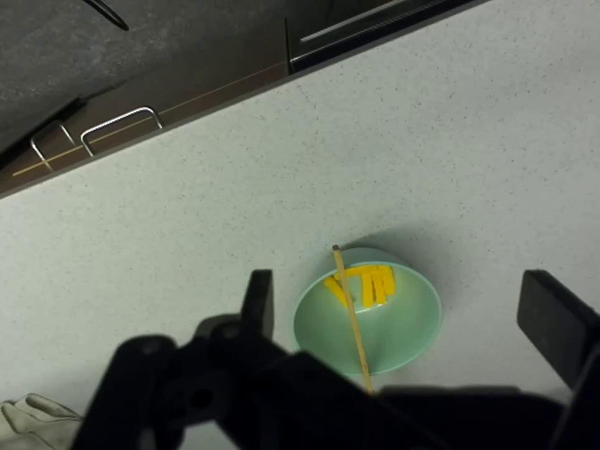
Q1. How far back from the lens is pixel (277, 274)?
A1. I'd say 573 millimeters.

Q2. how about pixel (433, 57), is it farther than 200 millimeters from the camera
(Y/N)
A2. Y.

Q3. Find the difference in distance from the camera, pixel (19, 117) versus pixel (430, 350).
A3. It's 653 millimeters deeper.

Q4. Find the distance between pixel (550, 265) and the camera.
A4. That's 574 millimeters.

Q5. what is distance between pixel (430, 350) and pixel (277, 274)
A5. About 254 millimeters.

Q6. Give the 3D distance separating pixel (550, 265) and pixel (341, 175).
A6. About 298 millimeters apart.

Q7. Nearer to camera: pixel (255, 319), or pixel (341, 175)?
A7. Looks like pixel (255, 319).

